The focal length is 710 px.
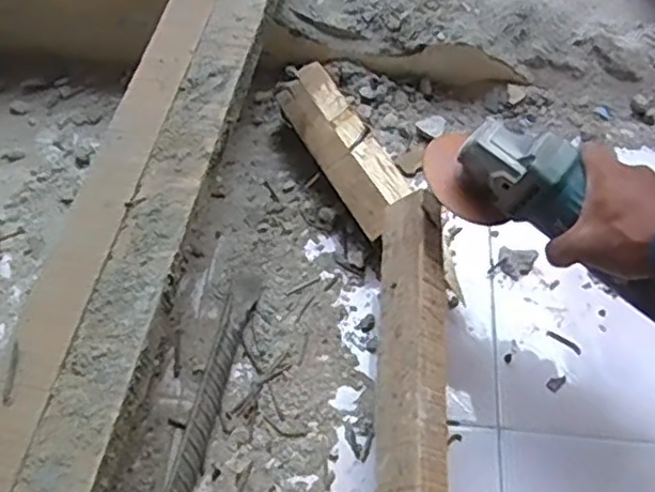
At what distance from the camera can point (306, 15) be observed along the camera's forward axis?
841 millimetres

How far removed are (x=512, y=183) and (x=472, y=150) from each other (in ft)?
0.142

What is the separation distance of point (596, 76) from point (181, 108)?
20.65 inches

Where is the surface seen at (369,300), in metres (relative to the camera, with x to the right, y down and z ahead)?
(0.043, 0.055, 0.723)

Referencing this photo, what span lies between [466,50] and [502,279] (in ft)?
0.936

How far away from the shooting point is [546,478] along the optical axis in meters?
0.630

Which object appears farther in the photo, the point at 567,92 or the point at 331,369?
the point at 567,92

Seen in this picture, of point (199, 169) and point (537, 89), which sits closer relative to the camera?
point (199, 169)

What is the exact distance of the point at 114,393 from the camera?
0.522m

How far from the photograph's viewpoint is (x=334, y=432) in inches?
25.46

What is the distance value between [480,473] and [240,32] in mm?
477

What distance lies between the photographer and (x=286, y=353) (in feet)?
2.260

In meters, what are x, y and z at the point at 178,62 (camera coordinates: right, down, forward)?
(-0.144, -0.178, 0.688)

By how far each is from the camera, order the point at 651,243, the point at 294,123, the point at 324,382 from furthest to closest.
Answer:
1. the point at 294,123
2. the point at 324,382
3. the point at 651,243

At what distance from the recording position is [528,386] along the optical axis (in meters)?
0.676

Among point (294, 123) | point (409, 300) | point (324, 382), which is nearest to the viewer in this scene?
point (409, 300)

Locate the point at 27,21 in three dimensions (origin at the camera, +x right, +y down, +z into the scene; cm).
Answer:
(-35.8, -26.7, 84.5)

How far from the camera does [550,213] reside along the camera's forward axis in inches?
22.26

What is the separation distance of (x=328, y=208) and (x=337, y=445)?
0.263 meters

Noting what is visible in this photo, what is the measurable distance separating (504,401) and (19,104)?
0.658m

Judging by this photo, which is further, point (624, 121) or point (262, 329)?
point (624, 121)

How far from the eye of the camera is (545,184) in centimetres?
55.2

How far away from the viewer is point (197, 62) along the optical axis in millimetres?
690
